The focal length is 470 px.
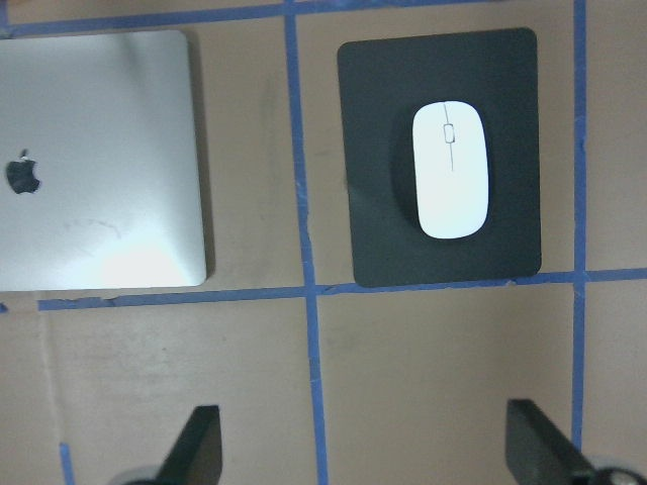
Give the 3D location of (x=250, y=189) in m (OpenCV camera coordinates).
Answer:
(-0.070, -0.044, 0.410)

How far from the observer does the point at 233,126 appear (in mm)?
402

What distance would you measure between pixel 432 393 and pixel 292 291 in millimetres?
161

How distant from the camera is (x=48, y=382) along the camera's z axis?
0.438m

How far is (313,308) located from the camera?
0.424m

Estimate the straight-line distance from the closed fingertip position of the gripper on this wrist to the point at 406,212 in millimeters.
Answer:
270

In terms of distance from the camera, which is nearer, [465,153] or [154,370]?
[465,153]

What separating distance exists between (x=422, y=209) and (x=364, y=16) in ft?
0.551

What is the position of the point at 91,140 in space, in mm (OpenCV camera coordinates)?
(-205, -85, 402)

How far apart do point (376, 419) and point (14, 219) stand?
0.374 m

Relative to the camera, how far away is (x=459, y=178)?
38.1cm

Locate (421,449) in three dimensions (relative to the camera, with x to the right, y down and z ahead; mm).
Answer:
(86, 198, 441)

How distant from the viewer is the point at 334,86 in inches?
15.61

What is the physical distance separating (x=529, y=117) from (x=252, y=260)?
0.884 ft

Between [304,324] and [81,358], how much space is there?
21.1 centimetres

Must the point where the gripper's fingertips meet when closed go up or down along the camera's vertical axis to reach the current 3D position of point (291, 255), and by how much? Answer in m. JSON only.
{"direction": "up", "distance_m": 0.046}

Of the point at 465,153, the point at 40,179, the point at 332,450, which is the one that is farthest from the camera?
the point at 332,450

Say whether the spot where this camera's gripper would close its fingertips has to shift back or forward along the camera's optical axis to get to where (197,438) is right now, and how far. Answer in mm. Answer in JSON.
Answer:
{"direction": "back", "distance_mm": 37}

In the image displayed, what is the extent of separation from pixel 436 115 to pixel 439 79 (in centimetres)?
3.8

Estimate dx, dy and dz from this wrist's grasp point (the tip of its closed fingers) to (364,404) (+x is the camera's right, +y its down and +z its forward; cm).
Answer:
(2.2, 9.4, 27.6)

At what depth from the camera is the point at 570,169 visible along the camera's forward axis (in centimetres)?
40.3

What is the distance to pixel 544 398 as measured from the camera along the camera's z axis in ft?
1.417

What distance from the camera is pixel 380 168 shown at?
405 mm

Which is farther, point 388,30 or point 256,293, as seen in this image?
point 256,293

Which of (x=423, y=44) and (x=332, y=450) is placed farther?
(x=332, y=450)

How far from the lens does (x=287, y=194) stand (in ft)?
1.344

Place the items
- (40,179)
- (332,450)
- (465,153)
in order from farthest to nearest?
(332,450), (40,179), (465,153)
